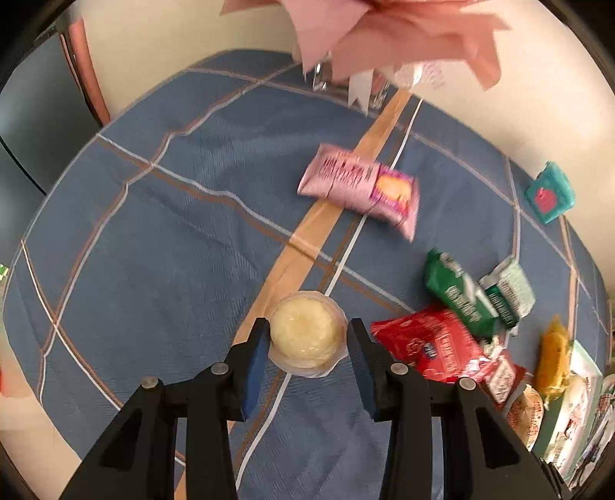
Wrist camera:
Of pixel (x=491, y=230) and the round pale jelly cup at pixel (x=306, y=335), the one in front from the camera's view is the round pale jelly cup at pixel (x=306, y=335).
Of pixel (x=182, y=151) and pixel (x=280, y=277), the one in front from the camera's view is pixel (x=280, y=277).
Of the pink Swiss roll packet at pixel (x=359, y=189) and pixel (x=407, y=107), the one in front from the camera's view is the pink Swiss roll packet at pixel (x=359, y=189).
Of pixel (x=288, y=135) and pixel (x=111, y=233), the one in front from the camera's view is pixel (x=111, y=233).
